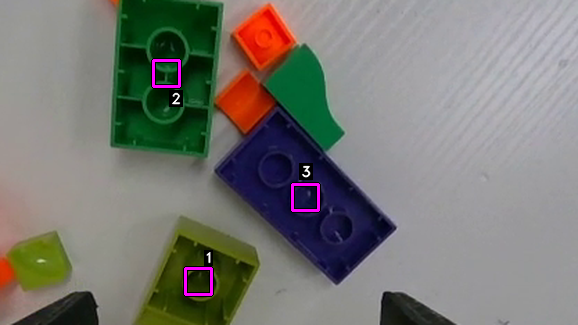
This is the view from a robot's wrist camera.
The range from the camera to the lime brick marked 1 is 20.0 centimetres.
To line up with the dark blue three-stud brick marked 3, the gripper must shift right.
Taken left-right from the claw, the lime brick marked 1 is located 1.5 centimetres to the left.
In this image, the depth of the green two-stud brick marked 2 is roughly 17.3 centimetres.
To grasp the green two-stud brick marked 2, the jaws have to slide left.
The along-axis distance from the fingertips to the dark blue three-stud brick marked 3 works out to 5.9 centimetres.
